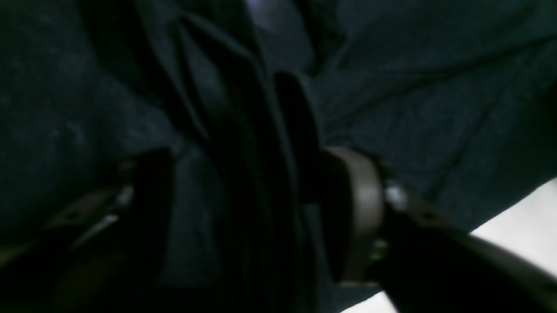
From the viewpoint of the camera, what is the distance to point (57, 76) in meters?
0.11

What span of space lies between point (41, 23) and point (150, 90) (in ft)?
0.15

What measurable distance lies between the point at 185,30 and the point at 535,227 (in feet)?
0.68

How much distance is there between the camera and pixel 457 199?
0.15 m

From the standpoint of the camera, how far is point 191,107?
0.12 metres

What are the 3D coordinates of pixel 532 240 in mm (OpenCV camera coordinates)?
(139, 46, 183)

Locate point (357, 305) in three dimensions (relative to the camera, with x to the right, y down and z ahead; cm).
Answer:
(3.7, 7.0, 14.9)

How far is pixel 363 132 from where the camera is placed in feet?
0.46

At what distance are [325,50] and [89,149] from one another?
101mm

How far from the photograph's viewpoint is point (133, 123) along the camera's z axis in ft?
0.37

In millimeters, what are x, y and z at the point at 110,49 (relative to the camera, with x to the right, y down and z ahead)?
(-62, -40, 114)

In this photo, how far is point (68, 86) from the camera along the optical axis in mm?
108

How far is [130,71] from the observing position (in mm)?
115

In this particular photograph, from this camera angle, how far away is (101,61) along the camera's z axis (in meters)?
0.11

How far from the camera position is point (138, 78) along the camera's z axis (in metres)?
0.12
